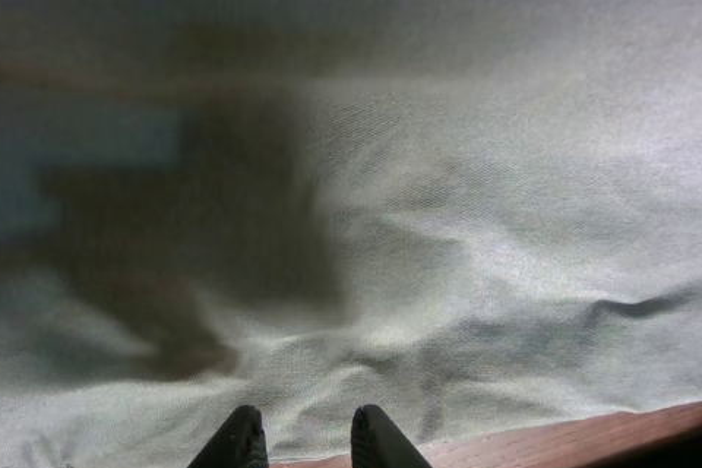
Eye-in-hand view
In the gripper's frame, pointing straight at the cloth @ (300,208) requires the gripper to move up.
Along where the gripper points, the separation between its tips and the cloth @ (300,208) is 9 millimeters.
